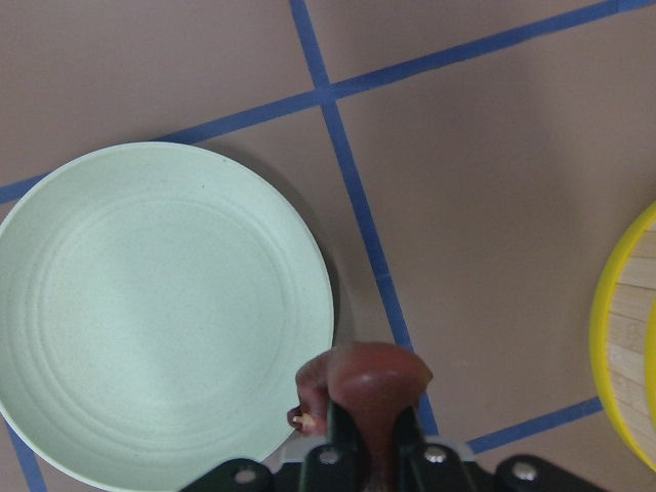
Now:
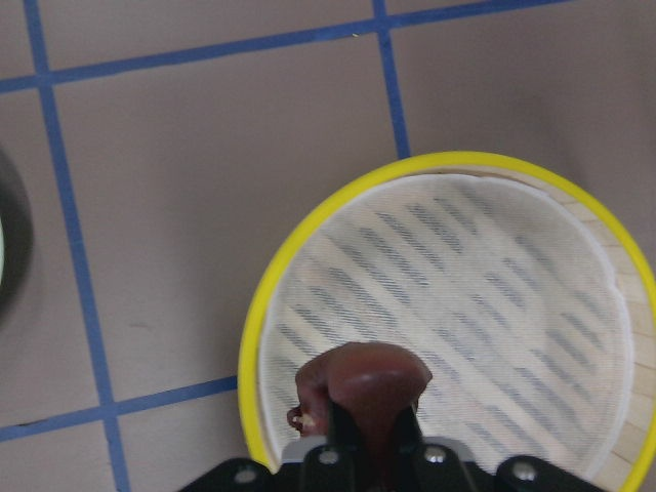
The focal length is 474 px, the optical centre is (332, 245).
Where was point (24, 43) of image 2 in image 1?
[297, 55]
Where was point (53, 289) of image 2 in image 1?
[364, 331]
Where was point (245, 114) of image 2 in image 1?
[550, 106]
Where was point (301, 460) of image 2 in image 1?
on the gripper
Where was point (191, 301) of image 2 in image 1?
[513, 327]
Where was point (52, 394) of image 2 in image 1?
hidden
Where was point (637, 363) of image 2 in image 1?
out of view
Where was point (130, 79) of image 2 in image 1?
[420, 82]
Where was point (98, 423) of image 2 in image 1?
hidden
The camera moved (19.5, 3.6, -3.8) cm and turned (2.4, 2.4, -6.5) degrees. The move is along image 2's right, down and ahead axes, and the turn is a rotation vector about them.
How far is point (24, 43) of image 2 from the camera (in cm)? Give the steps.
Match in image 1: (297, 55)
Lens distortion: small
With the camera's turn undone = (297, 55) rotated by (-2.4, -2.4, 6.5) degrees = (298, 73)
Disparity in x = 298 - 24 = 274 px
Pixels from centre = 298 - 332 = -34 px
Depth = (focal length * move right - pixels from centre * move ahead) / disparity = (474 * 19.5 - (-34) * (-3.8)) / 274 = (9243 - 129.2) / 274 = 9113.8 / 274 = 33.3 cm
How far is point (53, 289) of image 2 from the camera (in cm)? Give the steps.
Match in image 1: (364, 331)
Lens distortion: small
With the camera's turn undone = (364, 331) rotated by (-2.4, -2.4, 6.5) degrees = (333, 353)
Disparity in x = 333 - 53 = 280 px
Pixels from centre = 333 - 332 = 1 px
Depth = (focal length * move right - pixels from centre * move ahead) / disparity = (474 * 19.5 - 1 * (-3.8)) / 280 = (9243 - (-3.8)) / 280 = 9246.8 / 280 = 33.0 cm
